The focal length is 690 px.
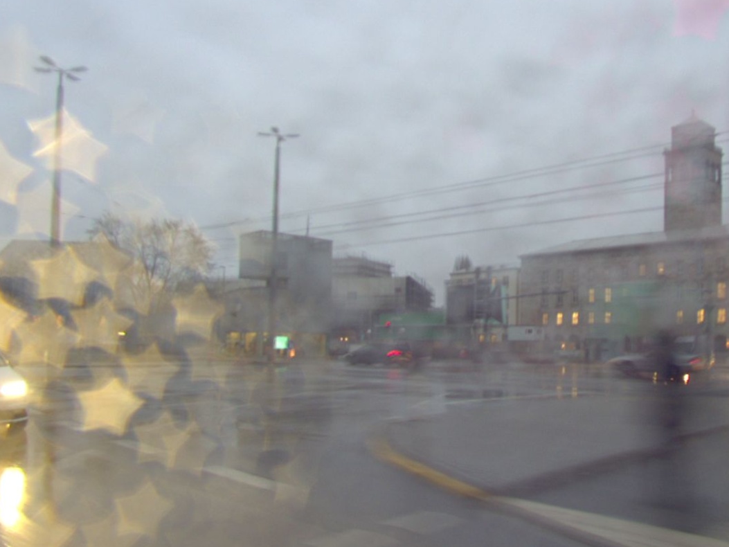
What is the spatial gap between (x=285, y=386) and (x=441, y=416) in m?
29.0

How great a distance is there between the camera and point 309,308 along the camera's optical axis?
80889 millimetres

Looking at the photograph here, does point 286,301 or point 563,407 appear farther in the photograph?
point 286,301

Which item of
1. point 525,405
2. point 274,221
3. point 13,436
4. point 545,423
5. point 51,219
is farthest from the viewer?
point 274,221

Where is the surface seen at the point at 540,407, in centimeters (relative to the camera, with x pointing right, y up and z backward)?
(334, -247, -1275)

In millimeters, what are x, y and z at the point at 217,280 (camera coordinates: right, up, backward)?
(-9764, -492, -48287)

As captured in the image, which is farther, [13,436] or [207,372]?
[207,372]

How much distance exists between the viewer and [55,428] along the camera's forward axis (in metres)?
11.7

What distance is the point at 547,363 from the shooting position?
206ft

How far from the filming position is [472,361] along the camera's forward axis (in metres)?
68.3

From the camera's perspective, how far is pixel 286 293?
260 ft

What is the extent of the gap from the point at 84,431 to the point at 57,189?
90.8ft

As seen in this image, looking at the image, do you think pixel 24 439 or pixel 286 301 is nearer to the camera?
pixel 24 439

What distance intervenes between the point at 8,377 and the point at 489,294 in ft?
150

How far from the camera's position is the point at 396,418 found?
39.9 feet

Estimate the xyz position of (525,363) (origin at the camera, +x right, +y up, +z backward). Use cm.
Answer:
(1513, -819, -6311)

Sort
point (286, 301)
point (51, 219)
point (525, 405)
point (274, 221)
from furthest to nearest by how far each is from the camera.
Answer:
1. point (286, 301)
2. point (274, 221)
3. point (51, 219)
4. point (525, 405)

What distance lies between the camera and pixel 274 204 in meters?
45.4

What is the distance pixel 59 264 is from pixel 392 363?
18.3 meters

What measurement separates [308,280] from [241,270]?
7.43 meters

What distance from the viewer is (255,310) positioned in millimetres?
77588

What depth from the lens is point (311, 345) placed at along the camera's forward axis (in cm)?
4024

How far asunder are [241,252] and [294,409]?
42.9 meters
